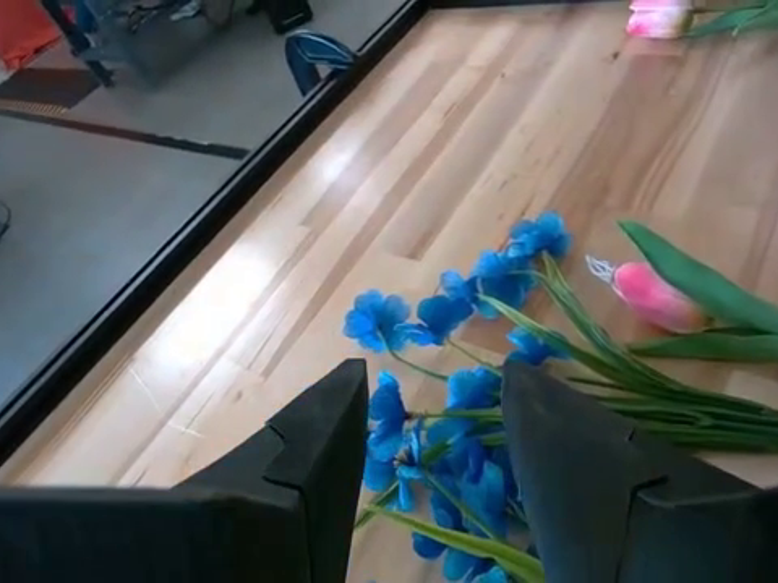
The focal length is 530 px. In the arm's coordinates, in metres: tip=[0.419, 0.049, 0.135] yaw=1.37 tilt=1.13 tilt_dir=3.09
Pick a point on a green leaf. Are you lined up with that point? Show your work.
Green leaf: at (503, 551)
Where the gripper would land if lowered vertically: (517, 553)
Offset right in the picture ~ -0.005 m
Offset up in the picture ~ 0.002 m
Picture right, in the arm's axes = (cos(yaw), sin(yaw)) = (cos(1.37), sin(1.37)) = (0.199, 0.980)
Picture up, in the arm's axes = (-sin(yaw), cos(yaw)) = (-0.980, 0.199)
Move = offset right * picture right + offset up * picture up = -0.005 * (0.199, 0.980) + 0.002 * (-0.980, 0.199) = (-0.003, -0.005) m
New position = tip + move = (0.419, 0.049) + (-0.003, -0.005) = (0.416, 0.044) m
Length of the move = sqrt((-0.003)**2 + (-0.005)**2) = 0.006 m
Lined up (within 0.02 m)? 0.006 < 0.02, so yes
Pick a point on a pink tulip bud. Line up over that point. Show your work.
Pink tulip bud: at (657, 302)
Where the gripper would land if lowered vertically: (517, 553)
Offset right in the picture ~ 0.081 m
Offset up in the picture ~ 0.104 m
Picture right, in the arm's axes = (cos(yaw), sin(yaw)) = (cos(1.37), sin(1.37)) = (0.199, 0.980)
Picture up, in the arm's axes = (-sin(yaw), cos(yaw)) = (-0.980, 0.199)
Move = offset right * picture right + offset up * picture up = 0.081 * (0.199, 0.980) + 0.104 * (-0.980, 0.199) = (-0.086, 0.100) m
New position = tip + move = (0.419, 0.049) + (-0.086, 0.100) = (0.333, 0.149) m
Length of the move = sqrt((-0.086)**2 + 0.100**2) = 0.132 m
Lined up to begin with (within 0.02 m)? 0.132 >= 0.02, so no
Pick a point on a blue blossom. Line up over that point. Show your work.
Blue blossom: at (376, 316)
Where the gripper would land if lowered vertically: (517, 553)
Offset right in the picture ~ -0.056 m
Offset up in the picture ~ 0.128 m
Picture right, in the arm's axes = (cos(yaw), sin(yaw)) = (cos(1.37), sin(1.37)) = (0.199, 0.980)
Picture up, in the arm's axes = (-sin(yaw), cos(yaw)) = (-0.980, 0.199)
Move = offset right * picture right + offset up * picture up = -0.056 * (0.199, 0.980) + 0.128 * (-0.980, 0.199) = (-0.137, -0.029) m
New position = tip + move = (0.419, 0.049) + (-0.137, -0.029) = (0.282, 0.020) m
Length of the move = sqrt((-0.137)**2 + (-0.029)**2) = 0.140 m
Lined up to begin with (within 0.02 m)? 0.140 >= 0.02, so no
